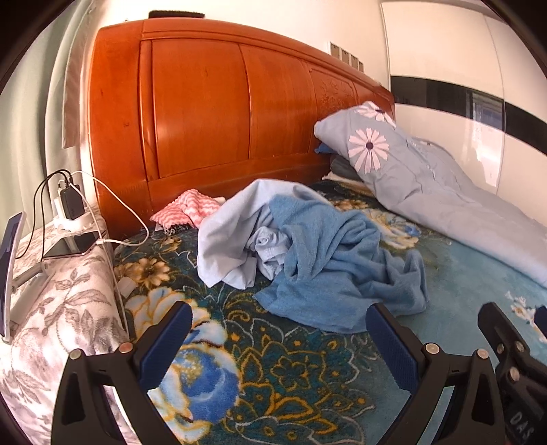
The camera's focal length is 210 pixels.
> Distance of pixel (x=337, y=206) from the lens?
22.5 inches
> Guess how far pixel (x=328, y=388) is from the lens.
6.3 inches
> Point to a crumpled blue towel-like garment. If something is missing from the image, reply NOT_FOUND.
(x=344, y=260)
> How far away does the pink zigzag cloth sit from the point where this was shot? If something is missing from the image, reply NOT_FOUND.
16.5 inches
